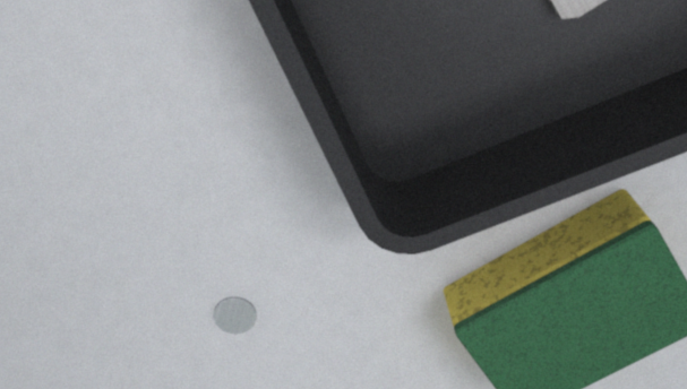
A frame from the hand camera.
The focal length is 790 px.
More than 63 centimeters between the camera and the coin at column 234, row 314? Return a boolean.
False

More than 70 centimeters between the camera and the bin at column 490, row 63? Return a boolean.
False

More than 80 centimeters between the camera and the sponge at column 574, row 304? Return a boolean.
False

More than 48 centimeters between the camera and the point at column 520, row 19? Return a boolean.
False

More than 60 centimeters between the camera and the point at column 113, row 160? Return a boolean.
False

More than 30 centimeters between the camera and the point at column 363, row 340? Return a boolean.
True

